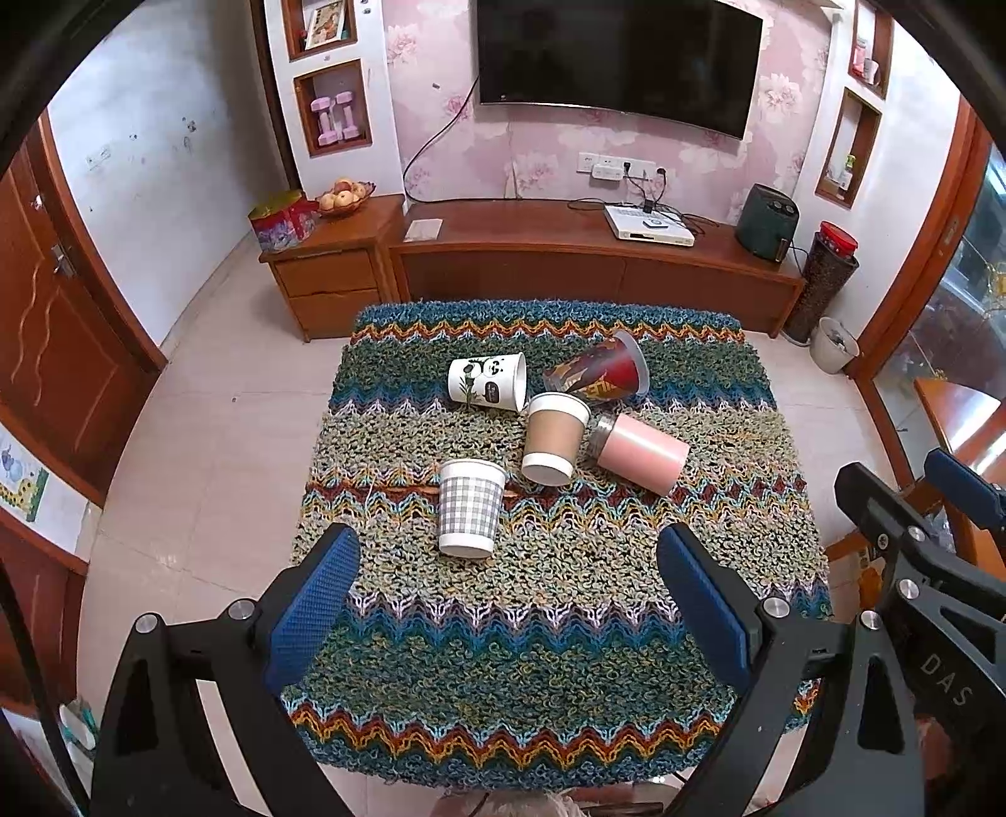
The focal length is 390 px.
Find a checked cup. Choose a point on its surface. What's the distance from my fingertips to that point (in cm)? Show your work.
Where the fingertips would meet: pixel (503, 520), depth ≈ 13.1 cm
Checked cup: pixel (469, 516), depth ≈ 34.9 cm
Ahead = object depth - fingertip depth = 34.9 - 13.1 = 21.8 cm
Right of the fingertips ≈ -3.1 cm
Down from the fingertips ≈ 5.4 cm
Straight-line distance = √(ahead² + right² + down²) = √(21.8² + (-3.1)² + 5.4²) = 22.7 cm
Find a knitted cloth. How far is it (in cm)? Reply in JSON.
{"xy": [541, 660], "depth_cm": 32.0}
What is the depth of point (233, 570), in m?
0.945
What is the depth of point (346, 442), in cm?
46.0
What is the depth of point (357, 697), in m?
0.294
